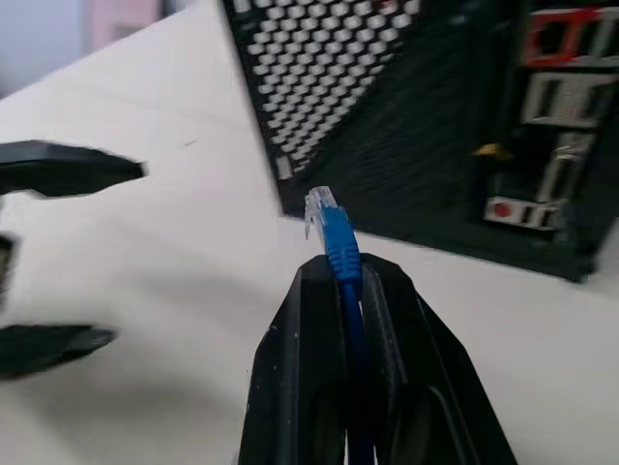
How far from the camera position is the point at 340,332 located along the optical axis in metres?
0.066

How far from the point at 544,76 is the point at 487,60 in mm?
23

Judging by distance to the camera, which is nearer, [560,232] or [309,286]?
[309,286]

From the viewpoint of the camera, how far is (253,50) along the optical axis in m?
0.203

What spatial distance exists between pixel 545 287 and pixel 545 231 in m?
0.033

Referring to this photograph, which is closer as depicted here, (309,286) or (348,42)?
(309,286)

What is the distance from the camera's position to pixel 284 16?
0.183 m

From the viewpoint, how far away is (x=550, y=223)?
0.643ft

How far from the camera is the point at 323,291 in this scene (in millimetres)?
74

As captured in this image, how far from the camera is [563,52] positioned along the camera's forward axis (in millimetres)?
144

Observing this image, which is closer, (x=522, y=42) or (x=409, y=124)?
(x=522, y=42)

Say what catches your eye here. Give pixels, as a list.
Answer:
- clear-blue plug (323, 207)
- blue ethernet cable (340, 255)

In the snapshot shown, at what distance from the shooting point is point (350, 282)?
0.084 metres

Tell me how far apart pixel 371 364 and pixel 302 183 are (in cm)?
19.2

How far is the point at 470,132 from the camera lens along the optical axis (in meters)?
0.182

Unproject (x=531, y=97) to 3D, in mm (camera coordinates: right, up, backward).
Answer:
(96, 57, -160)

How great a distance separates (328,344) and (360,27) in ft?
0.513

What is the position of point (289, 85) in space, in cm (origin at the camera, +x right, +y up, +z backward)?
(-0.8, 8.0, -20.8)
